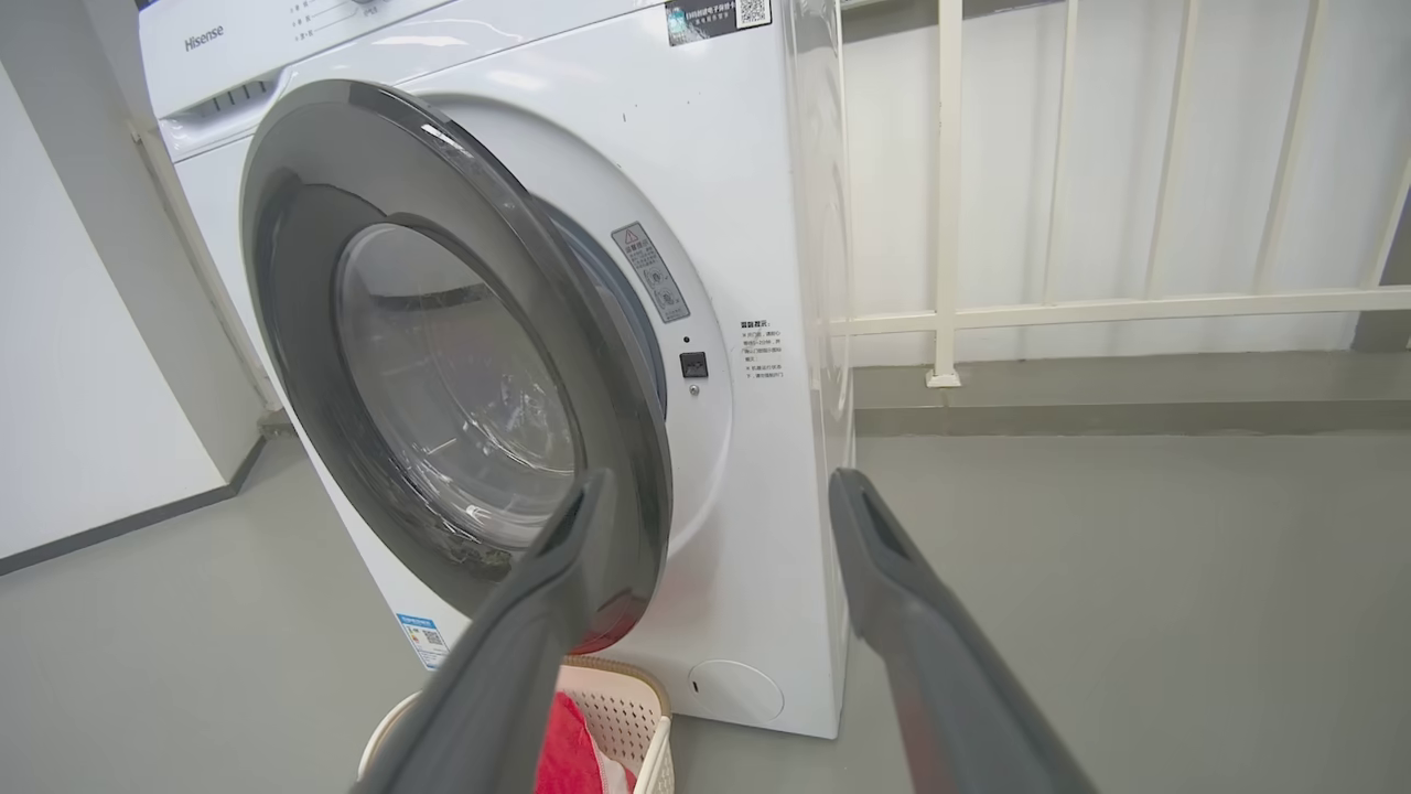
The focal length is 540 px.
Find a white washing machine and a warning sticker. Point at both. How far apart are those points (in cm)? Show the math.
White washing machine: pixel (526, 235), depth: about 29.1 cm
Warning sticker: pixel (629, 238), depth: about 41.0 cm
Difference in the image plane: about 5.1 cm
Depth difference = 41.0 - 29.1 = 11.9 cm
Total distance = sqrt(difference in the image plane^2 + depth difference^2) = sqrt(5.1^2 + 11.9^2) = 12.9 cm
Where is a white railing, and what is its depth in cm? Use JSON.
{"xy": [1139, 310], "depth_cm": 103.4}
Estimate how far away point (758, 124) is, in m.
0.339
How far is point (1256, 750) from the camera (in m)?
0.491
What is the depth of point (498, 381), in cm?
52.5
